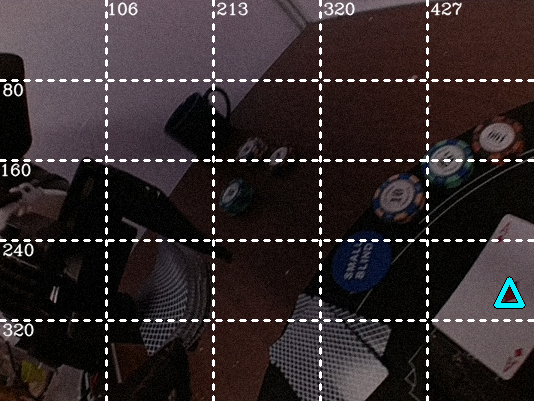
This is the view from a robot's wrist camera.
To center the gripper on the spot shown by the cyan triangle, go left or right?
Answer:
Right
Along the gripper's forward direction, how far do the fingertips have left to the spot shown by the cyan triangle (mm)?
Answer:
Roughly 51 mm
